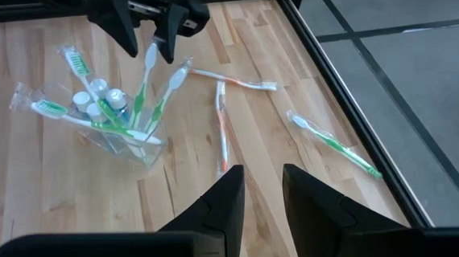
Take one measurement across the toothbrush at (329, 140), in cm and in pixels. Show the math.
Physical size ≈ 20.1 cm
Opposite edges: (287, 112), (381, 175)
Size in the image = √((381 − 287)² + (175 − 112)²) = 113 px
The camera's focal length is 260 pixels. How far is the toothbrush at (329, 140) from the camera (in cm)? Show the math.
Depth = focal length × physical size / size in the image = 260 × 20.1 / 113 = 46.2 cm
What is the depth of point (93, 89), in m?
0.37
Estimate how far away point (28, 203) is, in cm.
37.3
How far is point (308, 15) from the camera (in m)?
2.03
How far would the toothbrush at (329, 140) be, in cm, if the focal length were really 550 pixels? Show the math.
Depth = focal length × physical size / size in the image = 550 × 20.1 / 113 = 97.8 cm
